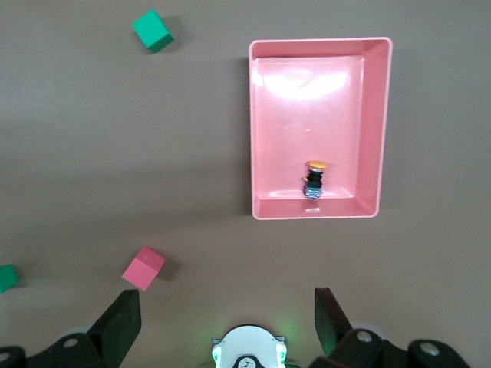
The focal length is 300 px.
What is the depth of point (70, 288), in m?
0.728
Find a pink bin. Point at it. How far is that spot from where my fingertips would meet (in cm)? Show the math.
Where the fingertips would meet: at (227, 293), depth ≈ 16.4 cm
Pink bin: at (319, 91), depth ≈ 60.8 cm
Forward = object depth - fingertip depth = 60.8 - 16.4 = 44.4 cm
Right of the fingertips ≈ 15.9 cm
Down from the fingertips ≈ -25.2 cm
Distance = √(forward² + right² + down²) = √(44.4² + 15.9² + (-25.2)²) = 53.5 cm
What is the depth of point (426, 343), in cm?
9.5
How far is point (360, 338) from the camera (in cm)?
10.2
